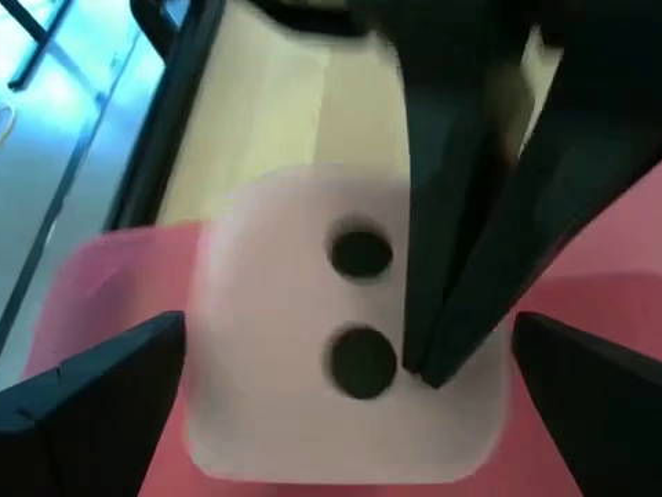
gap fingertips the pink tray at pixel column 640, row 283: 158 mm.
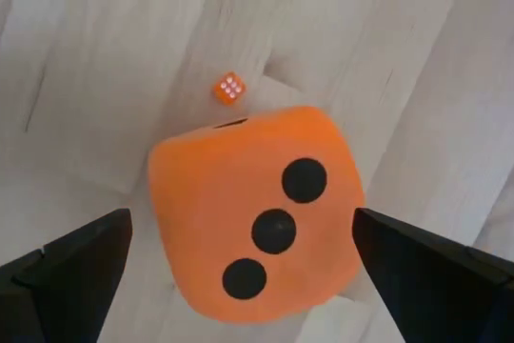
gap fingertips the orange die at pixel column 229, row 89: 92 mm.
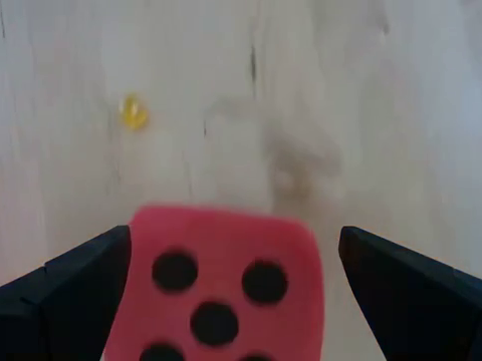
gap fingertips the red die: 110 mm.
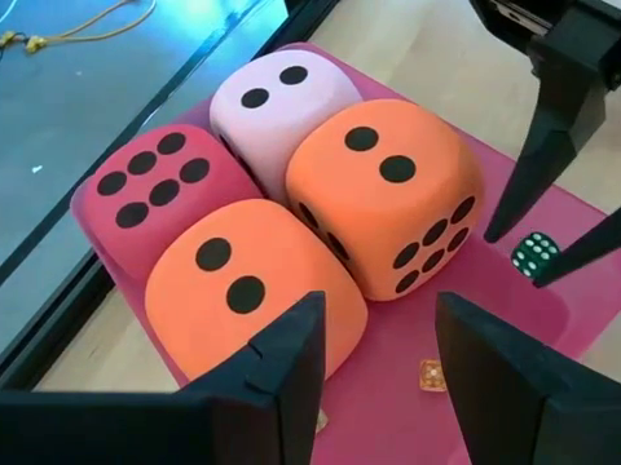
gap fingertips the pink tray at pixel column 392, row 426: 154 mm.
